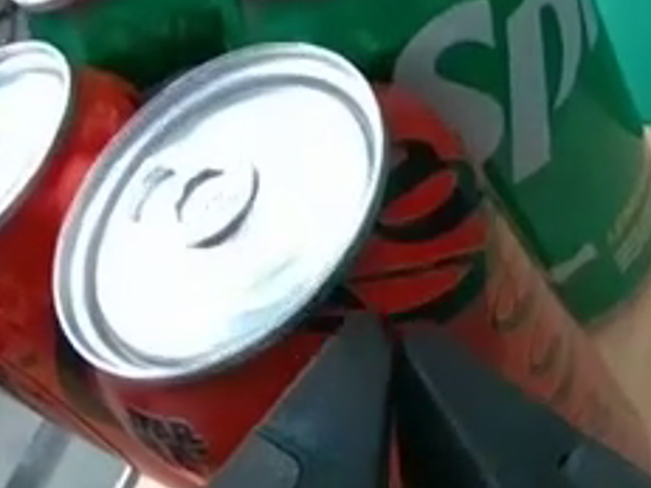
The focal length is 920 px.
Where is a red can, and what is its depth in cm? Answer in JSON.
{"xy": [218, 204], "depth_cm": 12.4}
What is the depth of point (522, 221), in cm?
18.3
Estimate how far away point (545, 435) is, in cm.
7.4
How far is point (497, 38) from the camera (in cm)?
15.2
